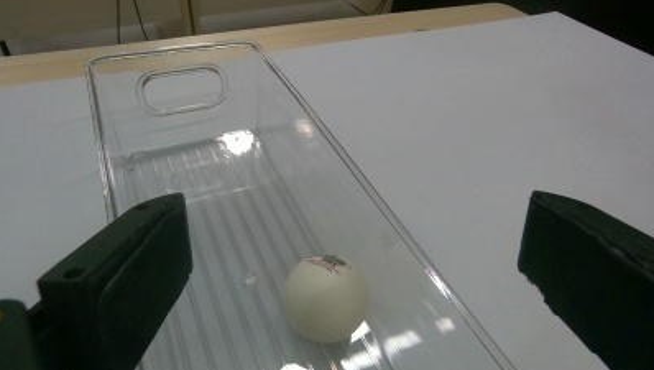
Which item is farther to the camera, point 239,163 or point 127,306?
point 239,163

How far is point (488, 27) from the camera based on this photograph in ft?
1.627

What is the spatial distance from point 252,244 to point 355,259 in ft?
0.204

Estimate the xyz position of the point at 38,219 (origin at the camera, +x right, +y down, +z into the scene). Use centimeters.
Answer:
(-16.9, 2.0, 20.3)

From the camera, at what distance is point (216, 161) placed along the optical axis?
0.253 meters

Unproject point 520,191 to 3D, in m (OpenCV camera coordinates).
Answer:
(0.147, 0.005, 0.275)

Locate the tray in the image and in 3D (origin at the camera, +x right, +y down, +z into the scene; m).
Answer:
(217, 111), at (-0.080, -0.054, 0.257)

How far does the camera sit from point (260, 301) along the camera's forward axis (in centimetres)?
18.8

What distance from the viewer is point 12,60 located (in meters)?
0.334

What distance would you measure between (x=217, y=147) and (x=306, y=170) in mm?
74

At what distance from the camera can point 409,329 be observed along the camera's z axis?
189 millimetres

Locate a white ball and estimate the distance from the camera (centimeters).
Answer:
(324, 300), 15.2 centimeters

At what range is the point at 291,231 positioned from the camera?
0.221m

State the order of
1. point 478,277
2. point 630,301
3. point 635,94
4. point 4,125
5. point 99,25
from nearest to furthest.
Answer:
point 630,301, point 478,277, point 4,125, point 635,94, point 99,25

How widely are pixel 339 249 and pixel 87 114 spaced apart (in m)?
0.219

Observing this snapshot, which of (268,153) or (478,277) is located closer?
(478,277)

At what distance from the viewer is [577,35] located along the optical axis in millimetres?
517

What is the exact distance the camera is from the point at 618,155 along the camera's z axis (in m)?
0.325

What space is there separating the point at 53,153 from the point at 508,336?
30.7 cm
